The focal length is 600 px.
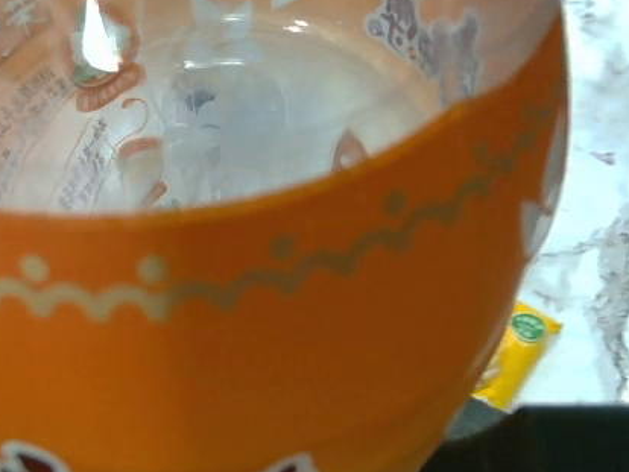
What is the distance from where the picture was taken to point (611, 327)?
0.290 metres

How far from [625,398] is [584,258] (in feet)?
0.220

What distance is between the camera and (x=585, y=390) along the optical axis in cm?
28.4

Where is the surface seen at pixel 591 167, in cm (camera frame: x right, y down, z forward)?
(14.2, -3.5, 31.4)

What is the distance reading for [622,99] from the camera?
32.2 cm

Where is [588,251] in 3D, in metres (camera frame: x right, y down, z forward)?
(0.135, 0.007, 0.302)

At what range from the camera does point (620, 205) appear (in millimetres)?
306

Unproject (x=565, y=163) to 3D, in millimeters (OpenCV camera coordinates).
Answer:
(130, -38, 318)

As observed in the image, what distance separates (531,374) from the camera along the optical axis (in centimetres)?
28.8

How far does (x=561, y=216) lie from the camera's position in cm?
31.0

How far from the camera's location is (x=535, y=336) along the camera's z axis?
0.275m

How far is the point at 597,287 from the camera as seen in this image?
29.7 centimetres

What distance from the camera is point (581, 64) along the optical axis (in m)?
0.332
